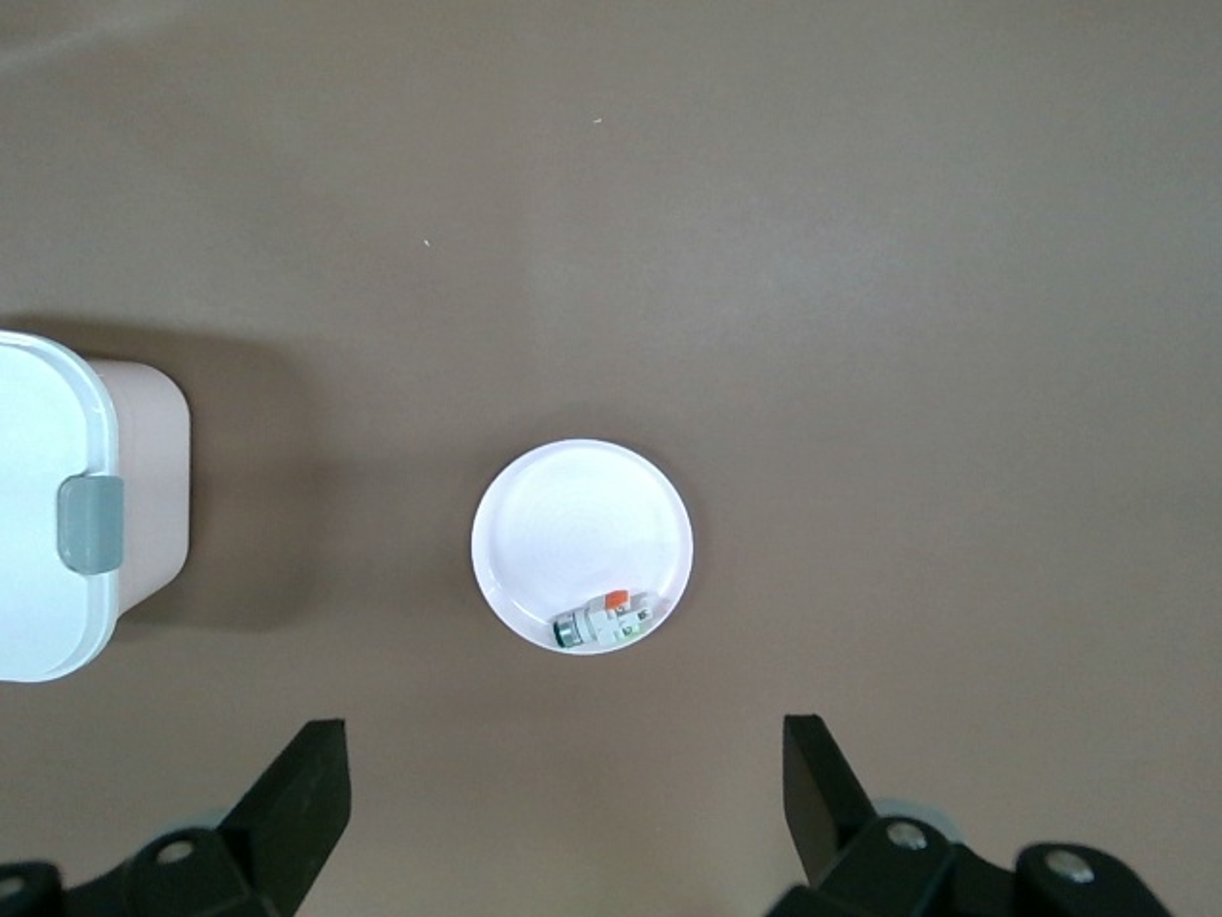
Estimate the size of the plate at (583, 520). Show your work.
Real size ~ 18.4 cm
Opposite edges: (472, 547), (692, 547)
Size in the image = 692 - 472 = 220 px
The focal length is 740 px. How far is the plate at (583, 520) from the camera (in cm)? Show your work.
Depth = focal length * real size / size in the image = 740 * 18.4 / 220 = 61.9 cm
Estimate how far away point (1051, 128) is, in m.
0.571
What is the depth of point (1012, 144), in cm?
57.4
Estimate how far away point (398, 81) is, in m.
0.580
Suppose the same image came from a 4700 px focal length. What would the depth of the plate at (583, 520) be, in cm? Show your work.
Depth = focal length * real size / size in the image = 4700 * 18.4 / 220 = 393.1 cm
